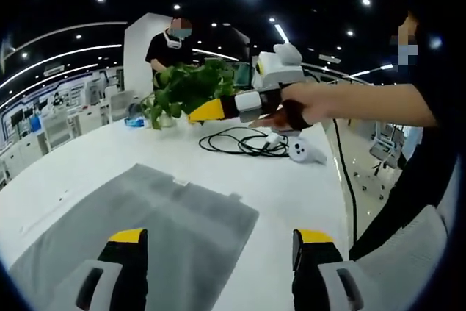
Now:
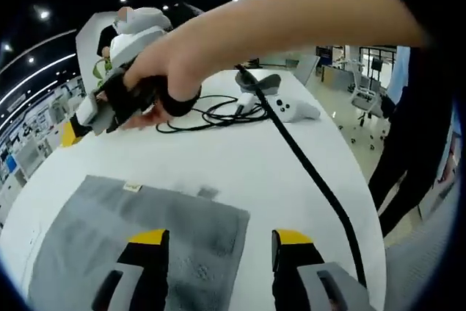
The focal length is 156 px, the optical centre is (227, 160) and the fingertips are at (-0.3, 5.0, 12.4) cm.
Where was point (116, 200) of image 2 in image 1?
[165, 188]
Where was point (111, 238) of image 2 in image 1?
[159, 213]
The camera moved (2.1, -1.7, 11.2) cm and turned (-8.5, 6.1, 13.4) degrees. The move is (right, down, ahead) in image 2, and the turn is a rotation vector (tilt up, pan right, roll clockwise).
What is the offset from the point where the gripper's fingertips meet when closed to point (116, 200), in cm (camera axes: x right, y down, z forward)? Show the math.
In image 1: (165, 188)
Lens distortion: too large to triangulate
Depth ≈ 19.2 cm
Right of the camera ≈ -17.2 cm
Down from the camera ≈ 6.2 cm
Offset = (right, down, depth) - fingertips = (-17.2, 6.2, 19.2) - (-0.3, 5.0, 12.4) = (-16.9, 1.2, 6.8) cm
If I closed now, would that point be between the fingertips? no
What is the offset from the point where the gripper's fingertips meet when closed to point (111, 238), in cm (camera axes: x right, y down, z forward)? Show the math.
In image 1: (159, 213)
Lens distortion: too large to triangulate
Depth ≈ 14.1 cm
Right of the camera ≈ -14.9 cm
Down from the camera ≈ 10.1 cm
Offset = (right, down, depth) - fingertips = (-14.9, 10.1, 14.1) - (-0.3, 5.0, 12.4) = (-14.6, 5.1, 1.7) cm
If I closed now, would that point be between the fingertips? no
